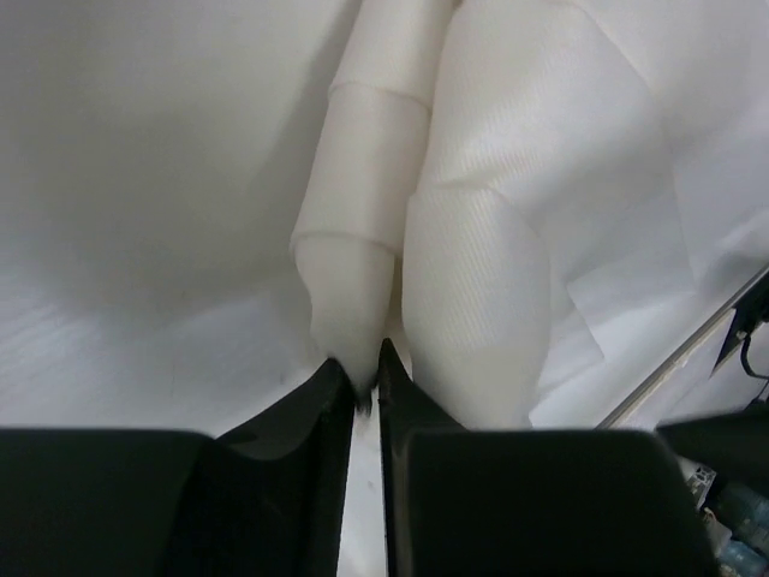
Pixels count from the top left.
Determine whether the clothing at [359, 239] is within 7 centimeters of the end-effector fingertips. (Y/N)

Y

